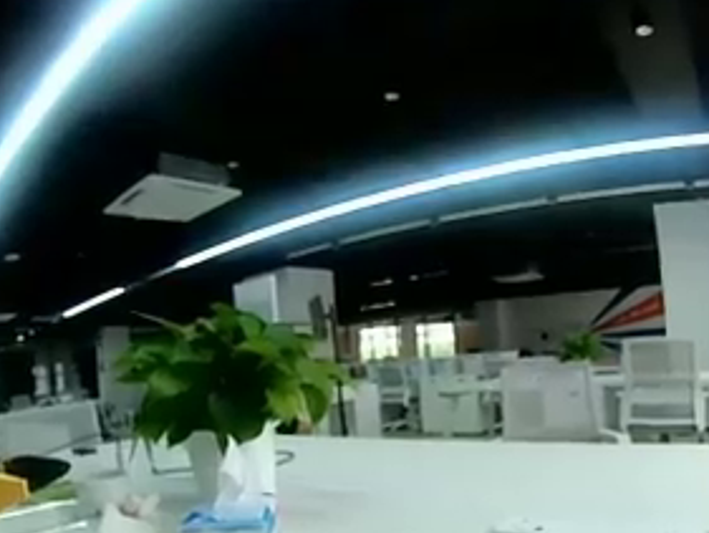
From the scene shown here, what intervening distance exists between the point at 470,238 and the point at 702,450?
4.55 metres

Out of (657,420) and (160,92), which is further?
(160,92)

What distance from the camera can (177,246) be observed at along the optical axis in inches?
215.12

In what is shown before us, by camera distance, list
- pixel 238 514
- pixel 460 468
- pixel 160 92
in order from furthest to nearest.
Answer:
1. pixel 160 92
2. pixel 460 468
3. pixel 238 514

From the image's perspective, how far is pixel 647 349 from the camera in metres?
2.79

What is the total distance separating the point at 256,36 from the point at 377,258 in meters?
3.06

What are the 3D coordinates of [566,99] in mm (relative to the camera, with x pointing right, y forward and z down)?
(1428, 3493, -1258)

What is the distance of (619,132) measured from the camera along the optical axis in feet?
12.51

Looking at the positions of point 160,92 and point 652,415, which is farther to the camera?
point 160,92

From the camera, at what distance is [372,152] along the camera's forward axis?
424.0 cm

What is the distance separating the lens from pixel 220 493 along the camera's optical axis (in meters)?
0.54

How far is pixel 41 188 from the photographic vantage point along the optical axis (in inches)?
156.57

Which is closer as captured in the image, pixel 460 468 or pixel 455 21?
pixel 460 468

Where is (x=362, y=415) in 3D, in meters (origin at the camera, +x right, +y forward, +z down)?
(0.063, 4.882, 1.389)

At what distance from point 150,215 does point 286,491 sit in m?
4.33

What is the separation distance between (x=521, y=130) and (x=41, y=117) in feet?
11.23

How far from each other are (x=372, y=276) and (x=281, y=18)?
10.452 ft

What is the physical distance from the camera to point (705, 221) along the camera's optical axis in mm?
4242

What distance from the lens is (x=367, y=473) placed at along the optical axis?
0.93 metres

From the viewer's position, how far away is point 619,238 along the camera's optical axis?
15.762ft

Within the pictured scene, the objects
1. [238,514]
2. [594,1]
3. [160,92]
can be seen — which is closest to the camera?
[238,514]

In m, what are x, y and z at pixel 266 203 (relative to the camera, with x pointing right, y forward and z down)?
(-0.819, 4.944, -0.607)

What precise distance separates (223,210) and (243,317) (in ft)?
14.36
